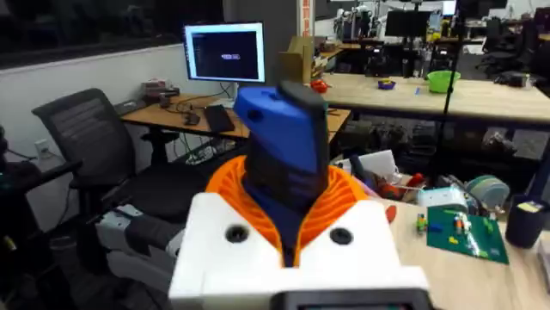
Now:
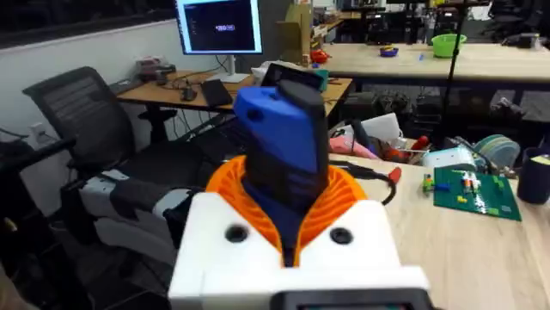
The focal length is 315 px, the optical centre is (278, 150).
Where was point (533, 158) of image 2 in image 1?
[519, 205]
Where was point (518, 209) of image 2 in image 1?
[506, 252]
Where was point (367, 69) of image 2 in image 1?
[365, 101]
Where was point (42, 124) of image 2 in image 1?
[46, 142]
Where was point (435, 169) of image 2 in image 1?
[428, 208]
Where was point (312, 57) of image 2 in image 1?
[312, 86]
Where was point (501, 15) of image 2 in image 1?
[494, 50]
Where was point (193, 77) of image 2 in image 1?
[197, 101]
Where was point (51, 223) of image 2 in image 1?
[50, 242]
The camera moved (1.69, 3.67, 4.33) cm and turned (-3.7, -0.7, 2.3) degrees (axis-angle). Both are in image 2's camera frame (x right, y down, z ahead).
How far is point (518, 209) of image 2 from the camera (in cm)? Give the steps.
In image 1: (506, 252)
Lens distortion: small
Without the rotation = (506, 252) rotated by (3.7, 0.7, -2.3) degrees = (511, 222)
Shift in y = 222 - 209 = 13 px
Pixels from centre = 222 - 150 = 72 px
Depth = (focal length * move down - pixels from centre * move ahead) / shift = (315 * 3.67 - 72 * 4.33) / 13 = (1156.05 - 311.76) / 13 = 844.29 / 13 = 64.9 cm
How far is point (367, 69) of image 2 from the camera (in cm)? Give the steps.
In image 1: (365, 101)
Lens distortion: small
Without the rotation = (365, 101) rotated by (3.7, 0.7, -2.3) degrees = (368, 76)
Shift in y = 76 - 69 = 7 px, too small to triangulate
Depth by eye ≈ 213.5 cm
